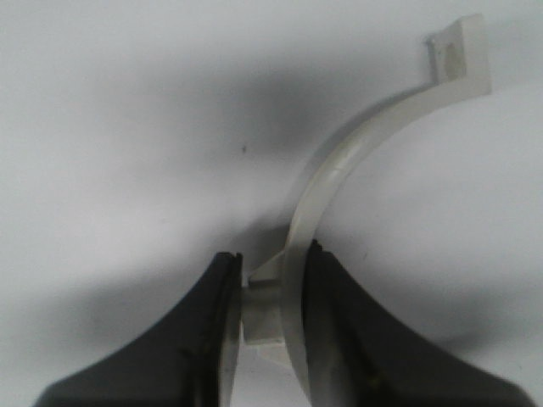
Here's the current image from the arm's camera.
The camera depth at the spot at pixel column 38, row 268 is 13 centimeters.
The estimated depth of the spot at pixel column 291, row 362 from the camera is 12 centimeters.
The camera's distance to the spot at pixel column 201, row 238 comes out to 13 centimeters.
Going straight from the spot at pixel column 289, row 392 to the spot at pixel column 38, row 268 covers 9 centimeters.
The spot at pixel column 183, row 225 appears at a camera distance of 13 centimeters.
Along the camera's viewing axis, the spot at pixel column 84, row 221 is 13 centimeters out.
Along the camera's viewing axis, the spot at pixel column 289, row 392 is 14 centimeters out.
